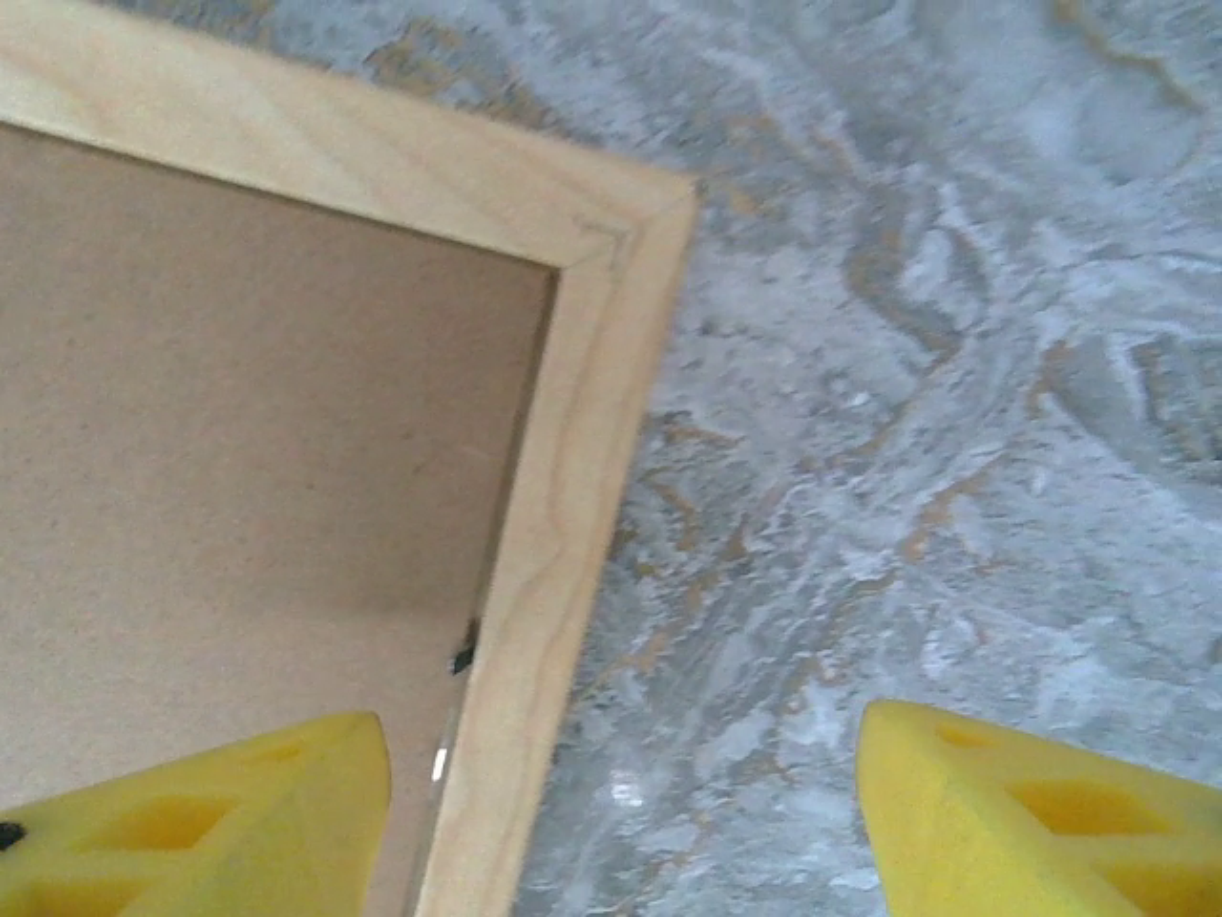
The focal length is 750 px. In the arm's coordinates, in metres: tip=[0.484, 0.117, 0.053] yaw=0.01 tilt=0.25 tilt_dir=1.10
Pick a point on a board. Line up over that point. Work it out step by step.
Board: at (228, 440)
Where the gripper would land: (595, 623)
Offset right in the image ≈ -0.051 m
Offset up in the image ≈ 0.037 m
Image right, in the arm's axes = (cos(yaw), sin(yaw)) = (cos(0.01), sin(0.01)) = (1.000, 0.010)
Image up, in the arm's axes = (-sin(yaw), cos(yaw)) = (-0.010, 1.000)
Move = offset right × image right + offset up × image up = -0.051 × (1.000, 0.010) + 0.037 × (-0.010, 1.000) = (-0.051, 0.036) m
Target = tip + move = (0.484, 0.117) + (-0.051, 0.036) = (0.433, 0.153) m
Length of the move = √((-0.051)² + 0.036²) = 0.062 m
Lined up already (within 0.02 m)? 0.062 ≥ 0.02, so no
